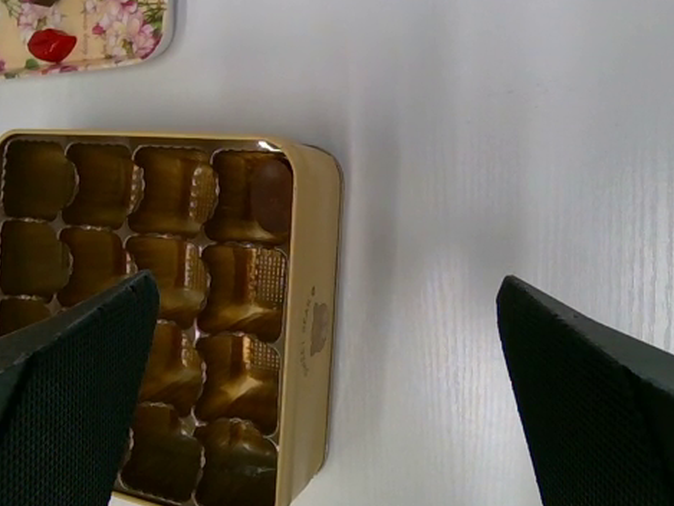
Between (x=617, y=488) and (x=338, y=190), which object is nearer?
(x=617, y=488)

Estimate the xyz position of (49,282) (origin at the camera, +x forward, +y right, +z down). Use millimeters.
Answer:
(308, -158, 16)

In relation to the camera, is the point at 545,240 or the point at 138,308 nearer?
the point at 138,308

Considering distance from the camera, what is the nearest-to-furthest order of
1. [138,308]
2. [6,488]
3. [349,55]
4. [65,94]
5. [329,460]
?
[6,488]
[138,308]
[349,55]
[329,460]
[65,94]

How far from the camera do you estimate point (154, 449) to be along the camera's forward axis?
0.293 m

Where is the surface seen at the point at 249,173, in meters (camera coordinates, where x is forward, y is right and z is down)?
(0.275, -0.043, -0.039)

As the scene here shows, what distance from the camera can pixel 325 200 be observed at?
268mm

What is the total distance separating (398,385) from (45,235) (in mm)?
205

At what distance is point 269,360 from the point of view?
30.1 centimetres

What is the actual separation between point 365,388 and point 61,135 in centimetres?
20.1

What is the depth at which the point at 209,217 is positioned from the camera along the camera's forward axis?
26.5 centimetres

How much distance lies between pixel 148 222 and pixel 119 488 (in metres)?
0.133

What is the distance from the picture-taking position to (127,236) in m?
0.272

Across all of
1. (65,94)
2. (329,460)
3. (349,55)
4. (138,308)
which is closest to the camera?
(138,308)

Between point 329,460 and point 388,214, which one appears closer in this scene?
point 388,214

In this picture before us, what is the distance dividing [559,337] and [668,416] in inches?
1.39

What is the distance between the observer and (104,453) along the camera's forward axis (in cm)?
11.9

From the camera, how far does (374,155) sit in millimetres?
282

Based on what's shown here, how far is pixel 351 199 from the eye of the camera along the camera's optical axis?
0.289 m

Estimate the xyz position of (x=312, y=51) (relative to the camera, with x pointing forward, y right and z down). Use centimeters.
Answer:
(28.8, -1.3, -10.6)

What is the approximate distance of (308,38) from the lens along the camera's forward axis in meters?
0.289

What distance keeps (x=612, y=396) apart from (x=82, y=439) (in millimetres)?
95

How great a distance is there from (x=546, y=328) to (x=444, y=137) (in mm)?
169
